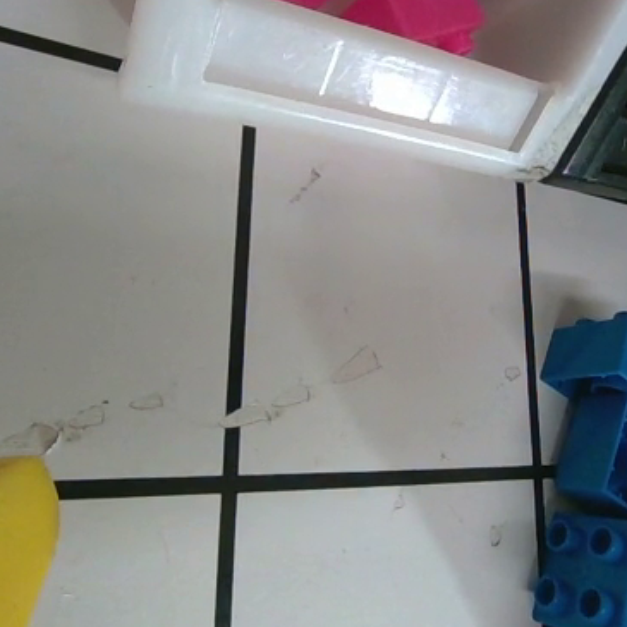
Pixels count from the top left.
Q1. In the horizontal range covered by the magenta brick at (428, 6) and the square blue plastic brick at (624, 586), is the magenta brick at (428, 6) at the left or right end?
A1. left

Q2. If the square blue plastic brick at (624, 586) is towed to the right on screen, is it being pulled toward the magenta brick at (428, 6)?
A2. no

